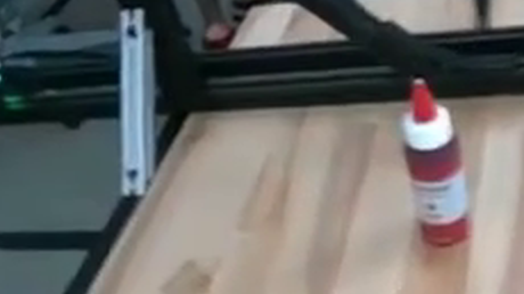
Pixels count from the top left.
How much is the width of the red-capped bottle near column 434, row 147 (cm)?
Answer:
I'd put it at 3 cm.
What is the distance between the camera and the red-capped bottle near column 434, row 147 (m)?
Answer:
Roughly 0.45 m from the viewpoint.
